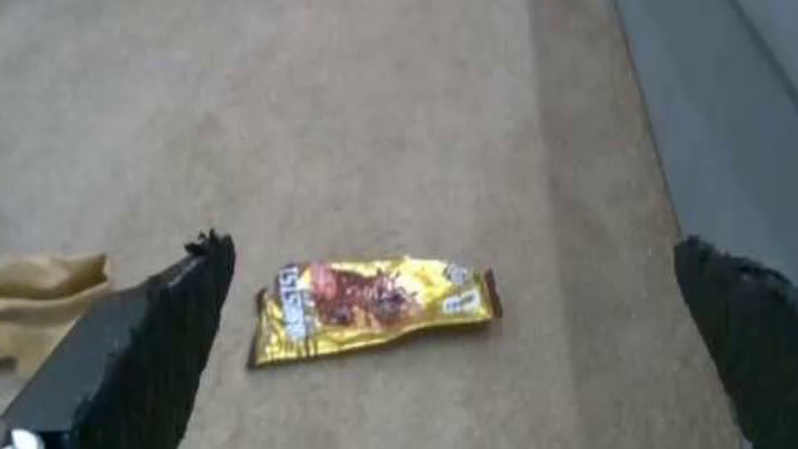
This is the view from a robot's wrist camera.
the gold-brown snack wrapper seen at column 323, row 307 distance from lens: 45 centimeters
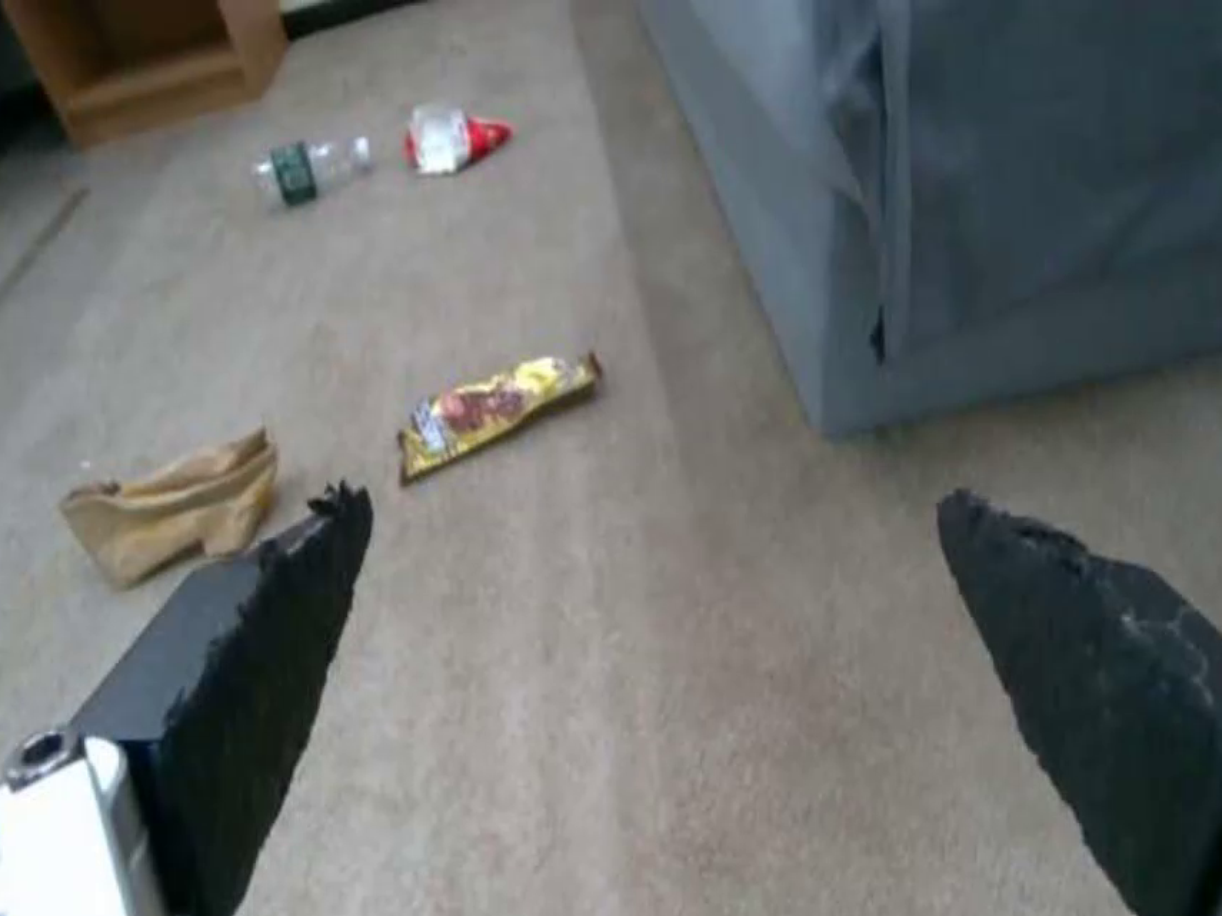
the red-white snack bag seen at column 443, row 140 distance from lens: 105 centimeters
